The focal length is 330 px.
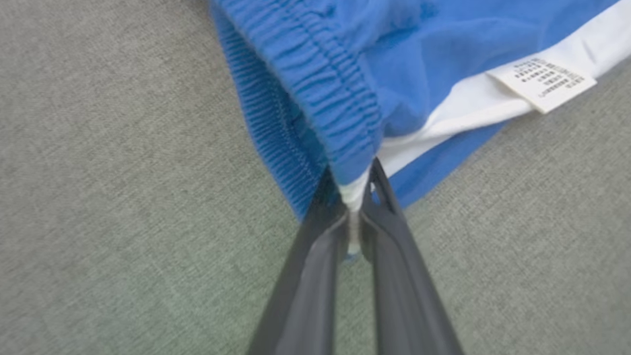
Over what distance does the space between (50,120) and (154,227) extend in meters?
0.061

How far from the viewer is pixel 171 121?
0.418 ft

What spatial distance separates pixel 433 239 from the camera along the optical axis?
12.1 centimetres

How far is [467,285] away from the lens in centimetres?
11.9

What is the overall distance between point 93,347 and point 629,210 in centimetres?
20.2

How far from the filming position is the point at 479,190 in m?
0.123

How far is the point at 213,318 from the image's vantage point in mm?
118

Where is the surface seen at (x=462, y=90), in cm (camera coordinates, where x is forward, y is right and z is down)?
(12.8, 5.9, -3.5)

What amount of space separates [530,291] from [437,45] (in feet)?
0.320

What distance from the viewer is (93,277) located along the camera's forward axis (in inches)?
4.72

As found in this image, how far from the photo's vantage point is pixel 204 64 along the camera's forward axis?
13.1cm

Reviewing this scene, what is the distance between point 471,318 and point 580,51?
0.410ft

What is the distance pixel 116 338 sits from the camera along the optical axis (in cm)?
11.7

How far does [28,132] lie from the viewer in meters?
0.130

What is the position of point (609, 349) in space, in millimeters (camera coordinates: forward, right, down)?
(115, 107, 63)

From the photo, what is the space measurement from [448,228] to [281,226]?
6.1cm

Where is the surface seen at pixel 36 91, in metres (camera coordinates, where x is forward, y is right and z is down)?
(0.133, -0.112, -0.034)

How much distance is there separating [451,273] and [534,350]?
0.041 m
